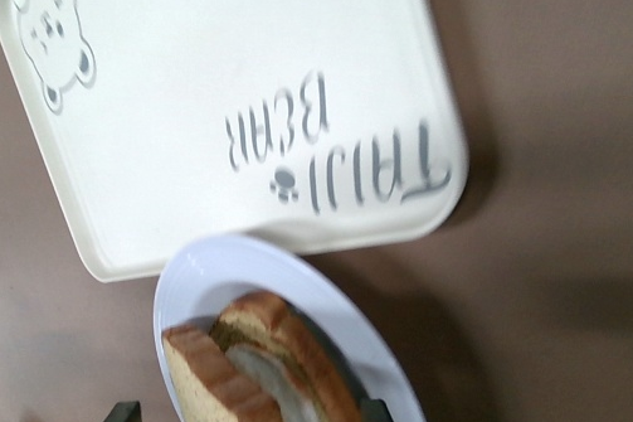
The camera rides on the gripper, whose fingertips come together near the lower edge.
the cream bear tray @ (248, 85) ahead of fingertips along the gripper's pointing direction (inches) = 4.6
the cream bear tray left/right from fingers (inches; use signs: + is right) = -0.3
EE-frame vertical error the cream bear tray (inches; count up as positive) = 5.1
